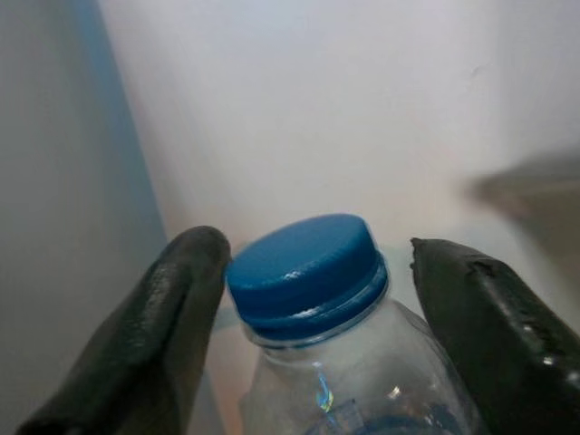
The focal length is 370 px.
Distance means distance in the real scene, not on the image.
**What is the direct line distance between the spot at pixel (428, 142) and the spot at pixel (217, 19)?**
2.8 inches

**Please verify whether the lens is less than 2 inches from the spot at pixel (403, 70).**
No

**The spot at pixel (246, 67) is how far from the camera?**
4.4 inches

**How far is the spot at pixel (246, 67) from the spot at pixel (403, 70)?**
1.8 inches

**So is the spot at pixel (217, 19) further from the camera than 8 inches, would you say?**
No

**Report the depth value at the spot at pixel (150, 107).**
4.6 inches

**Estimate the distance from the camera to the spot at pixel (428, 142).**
4.1 inches

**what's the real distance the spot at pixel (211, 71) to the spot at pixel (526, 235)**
4.1 inches

